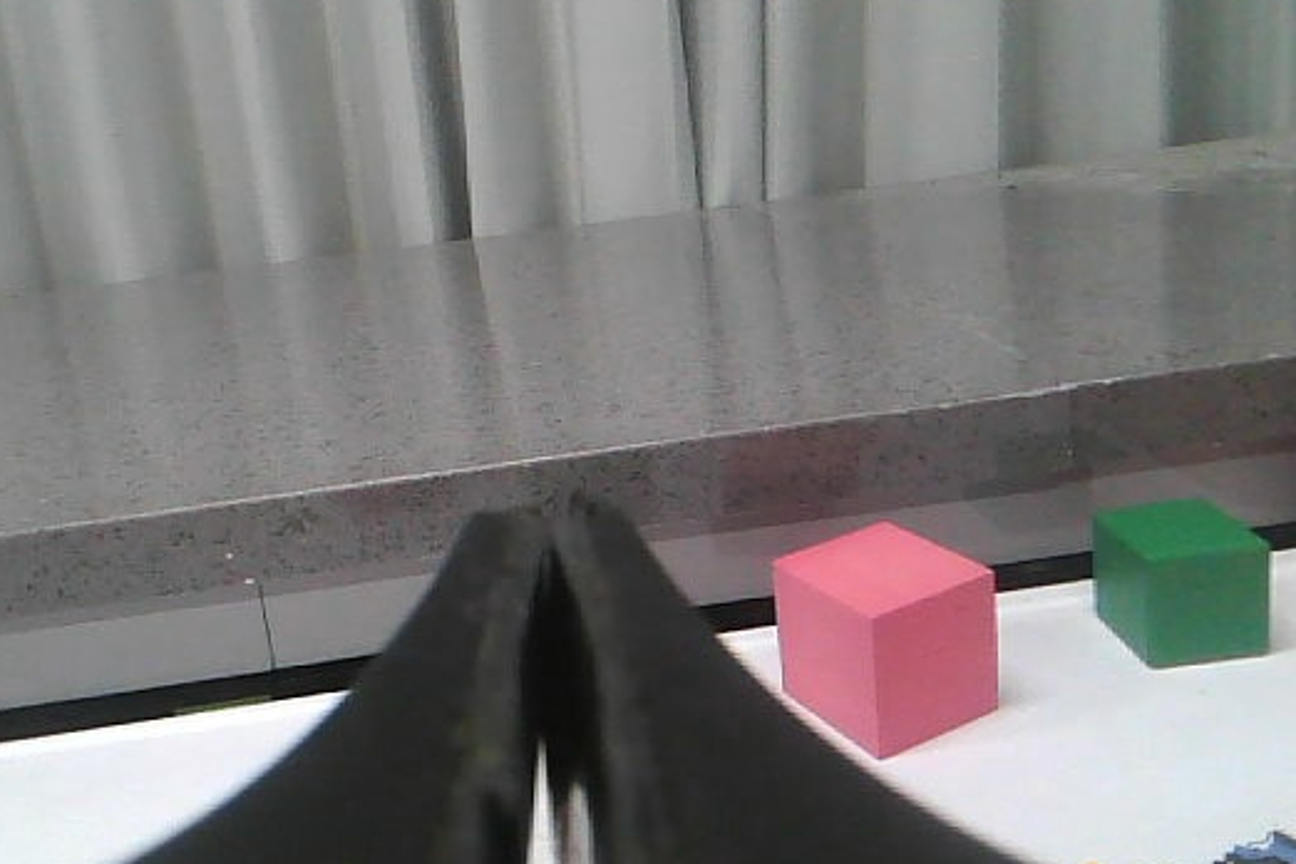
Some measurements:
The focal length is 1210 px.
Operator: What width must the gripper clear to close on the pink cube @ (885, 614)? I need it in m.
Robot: 0.085 m
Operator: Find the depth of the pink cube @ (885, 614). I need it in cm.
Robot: 45.4 cm
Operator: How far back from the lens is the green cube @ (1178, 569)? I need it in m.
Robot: 0.490 m
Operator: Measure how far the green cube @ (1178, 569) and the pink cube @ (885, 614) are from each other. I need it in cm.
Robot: 13.2 cm
